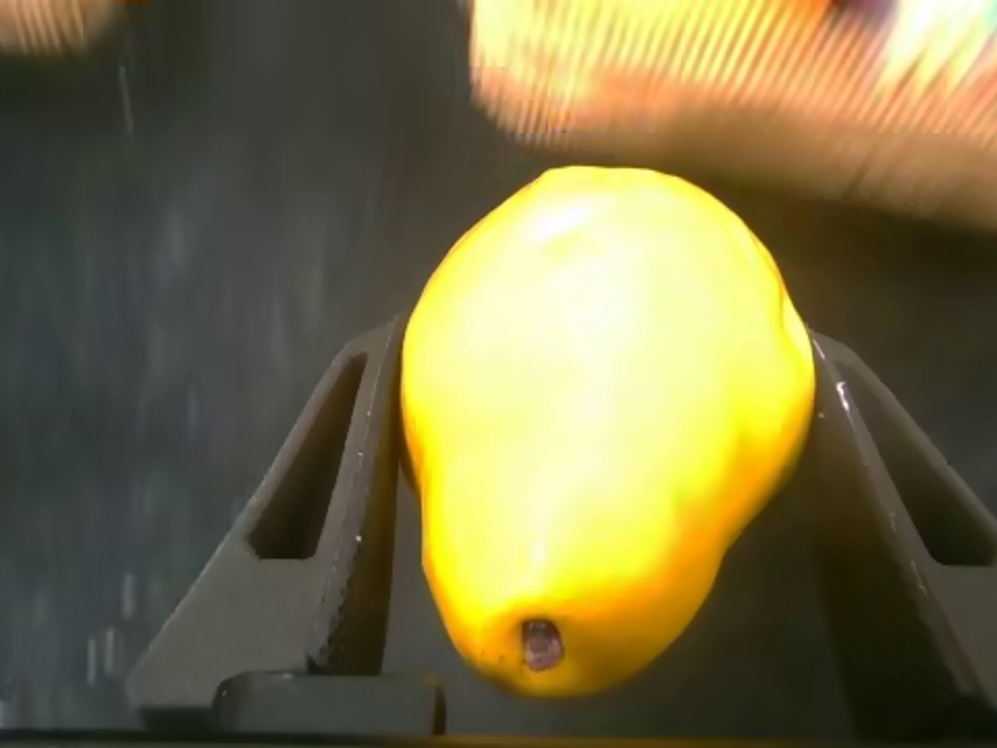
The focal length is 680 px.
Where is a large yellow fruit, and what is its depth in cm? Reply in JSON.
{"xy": [605, 364], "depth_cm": 8.9}
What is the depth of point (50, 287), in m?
0.206
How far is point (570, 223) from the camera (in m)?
0.102
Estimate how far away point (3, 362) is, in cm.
20.7
